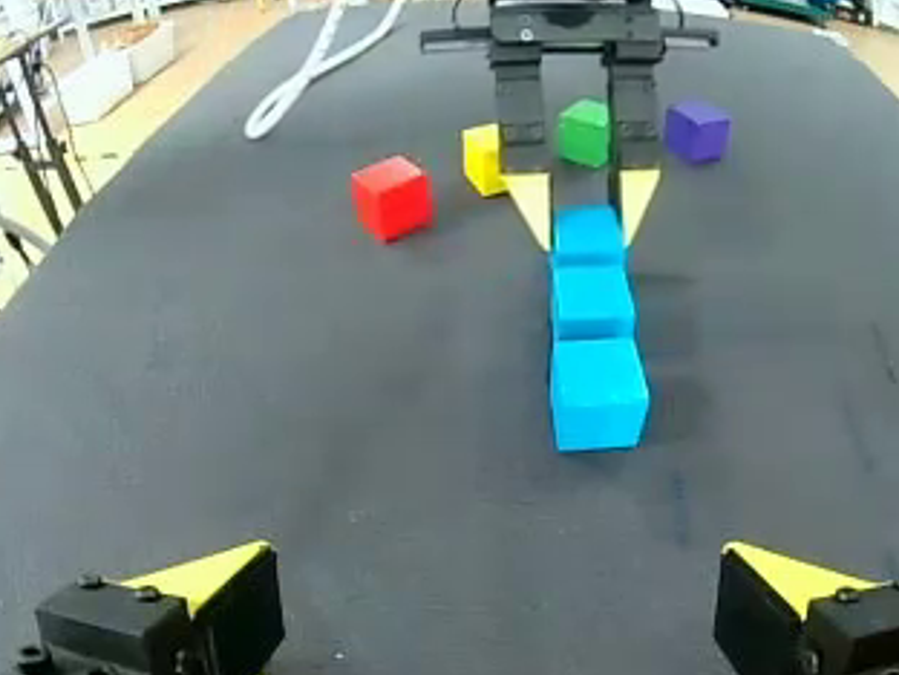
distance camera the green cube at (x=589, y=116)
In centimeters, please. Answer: Close to 35.2 centimeters.
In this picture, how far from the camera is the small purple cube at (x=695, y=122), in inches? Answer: I'd estimate 13.9 inches.
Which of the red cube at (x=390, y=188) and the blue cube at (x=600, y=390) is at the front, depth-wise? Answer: The blue cube.
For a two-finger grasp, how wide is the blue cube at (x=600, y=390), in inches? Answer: Somewhere near 1.3 inches.
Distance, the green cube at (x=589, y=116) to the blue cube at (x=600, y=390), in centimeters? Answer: They're about 21.1 centimeters apart.
